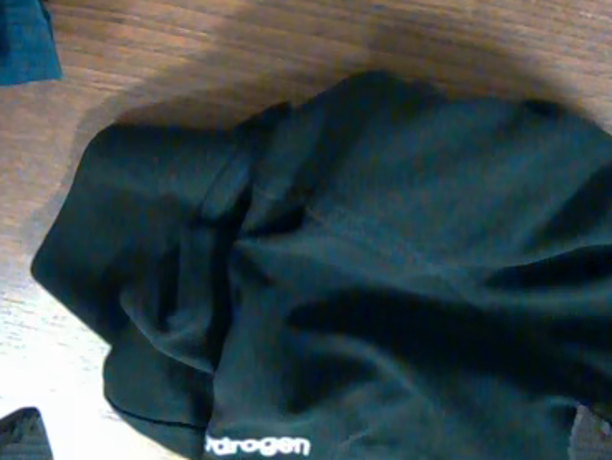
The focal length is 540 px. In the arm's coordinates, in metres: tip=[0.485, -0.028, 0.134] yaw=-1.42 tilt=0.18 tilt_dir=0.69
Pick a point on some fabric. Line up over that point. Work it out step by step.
Fabric: at (381, 273)
Going straight down, the gripper lands at: (340, 248)
Offset right in the image ≈ 0.016 m
Offset up in the image ≈ -0.013 m
Image right, in the arm's axes = (cos(yaw), sin(yaw)) = (cos(-1.42), sin(-1.42)) = (0.150, -0.989)
Image up, in the arm's axes = (-sin(yaw), cos(yaw)) = (0.989, 0.150)
Move = offset right × image right + offset up × image up = 0.016 × (0.150, -0.989) + (-0.013) × (0.989, 0.150) = (-0.010, -0.018) m
Goal = tip + move = (0.485, -0.028) + (-0.010, -0.018) = (0.475, -0.046) m
Length of the move = √((-0.010)² + (-0.018)²) = 0.021 m
Already lined up (within 0.02 m)? 0.021 ≥ 0.02, so no
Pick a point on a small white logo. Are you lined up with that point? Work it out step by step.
Small white logo: at (222, 447)
Going straight down, the gripper lands at: (340, 248)
Offset right in the image ≈ -0.044 m
Offset up in the image ≈ -0.081 m
Image right, in the arm's axes = (cos(yaw), sin(yaw)) = (cos(-1.42), sin(-1.42)) = (0.150, -0.989)
Image up, in the arm's axes = (-sin(yaw), cos(yaw)) = (0.989, 0.150)
Move = offset right × image right + offset up × image up = -0.044 × (0.150, -0.989) + (-0.081) × (0.989, 0.150) = (-0.087, 0.031) m
Goal = tip + move = (0.485, -0.028) + (-0.087, 0.031) = (0.398, 0.003) m
Length of the move = √((-0.087)² + 0.031²) = 0.092 m
Lined up (within 0.02 m)? 0.092 ≥ 0.02, so no
